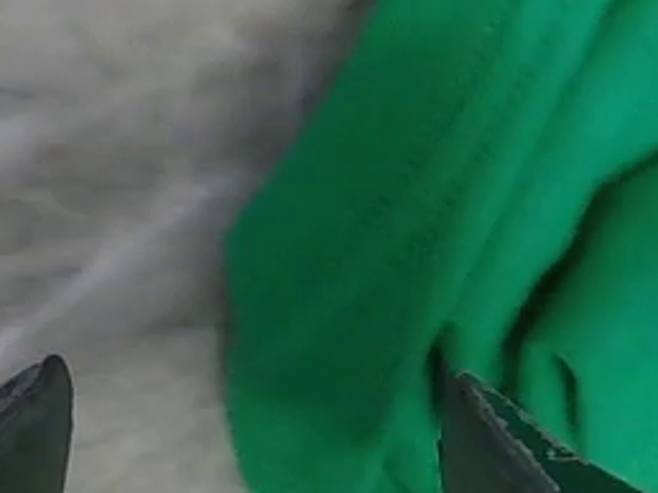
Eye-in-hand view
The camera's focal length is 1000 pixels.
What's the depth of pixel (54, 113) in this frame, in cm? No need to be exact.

approximately 15 centimetres

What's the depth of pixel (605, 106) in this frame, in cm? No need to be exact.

approximately 16 centimetres

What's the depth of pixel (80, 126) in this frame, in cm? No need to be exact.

approximately 15 centimetres

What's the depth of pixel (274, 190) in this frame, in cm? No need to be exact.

approximately 17 centimetres

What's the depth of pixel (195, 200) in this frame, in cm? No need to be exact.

approximately 16 centimetres

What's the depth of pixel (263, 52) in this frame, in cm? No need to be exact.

approximately 16 centimetres

